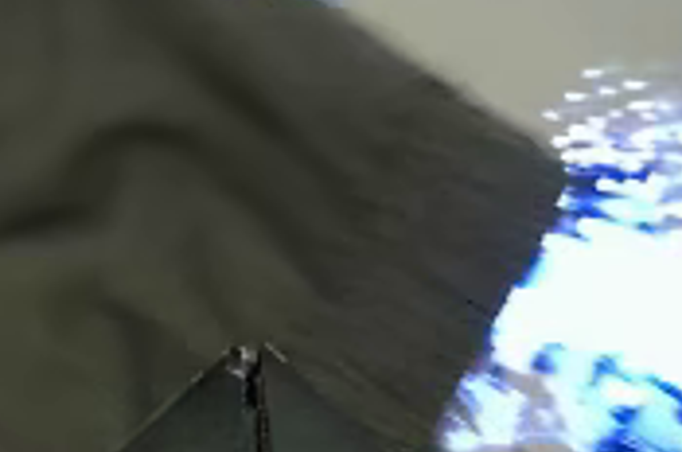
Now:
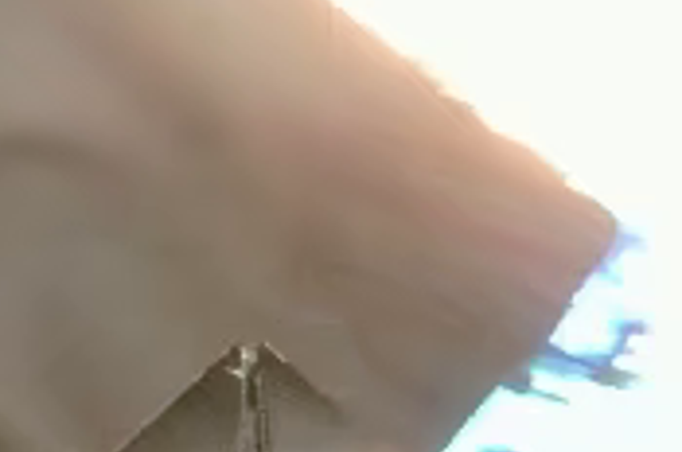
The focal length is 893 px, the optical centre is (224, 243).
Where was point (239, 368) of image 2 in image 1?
moved
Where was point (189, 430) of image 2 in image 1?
on the gripper
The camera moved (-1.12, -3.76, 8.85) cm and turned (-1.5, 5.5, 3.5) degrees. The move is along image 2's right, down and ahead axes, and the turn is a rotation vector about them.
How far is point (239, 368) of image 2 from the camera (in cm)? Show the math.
Match in image 1: it moved, so can't triangulate
Estimated depth ≈ 18.1 cm
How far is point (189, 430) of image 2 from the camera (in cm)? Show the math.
Match in image 1: it moves with the camera, so can't triangulate
Estimated depth ≈ 15.1 cm
